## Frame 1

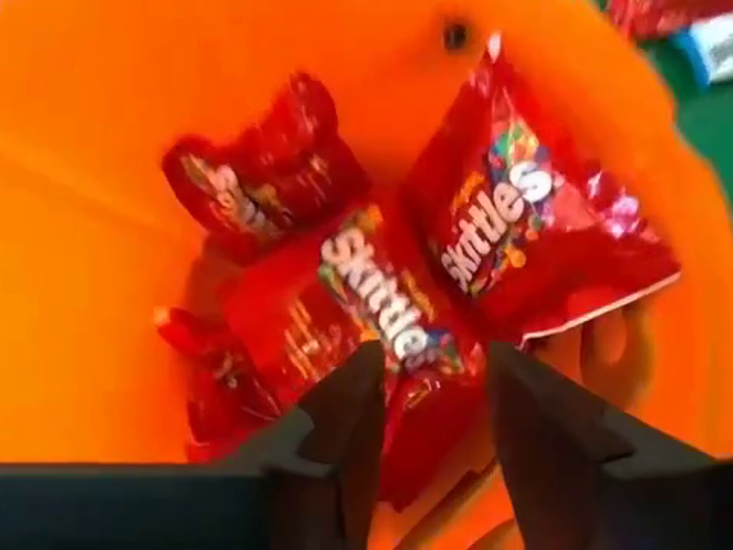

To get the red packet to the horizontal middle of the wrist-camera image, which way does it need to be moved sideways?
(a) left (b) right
a
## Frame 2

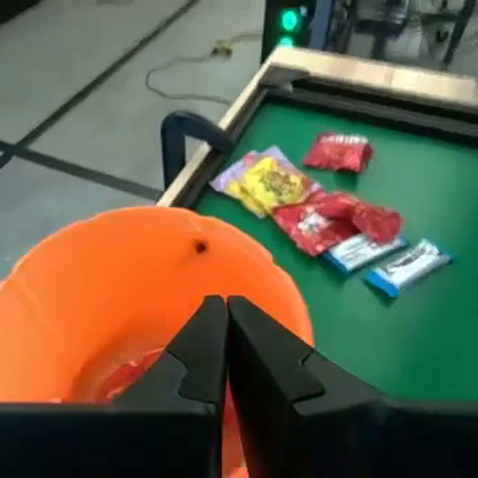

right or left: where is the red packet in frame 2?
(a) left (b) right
b
